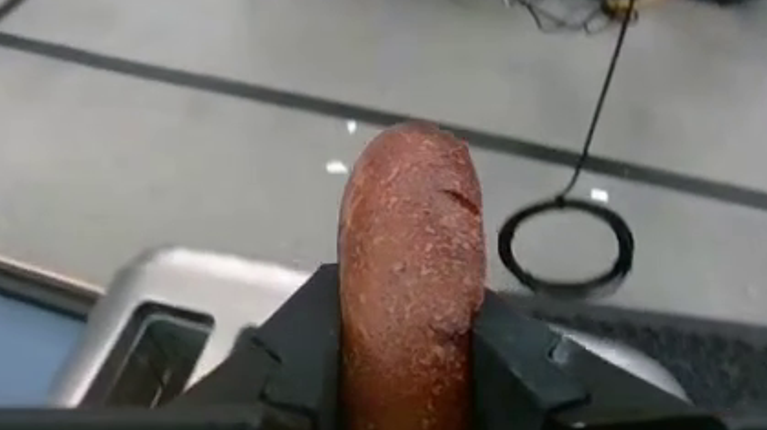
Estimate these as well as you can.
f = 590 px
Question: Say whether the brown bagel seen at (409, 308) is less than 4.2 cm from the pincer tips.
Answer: yes

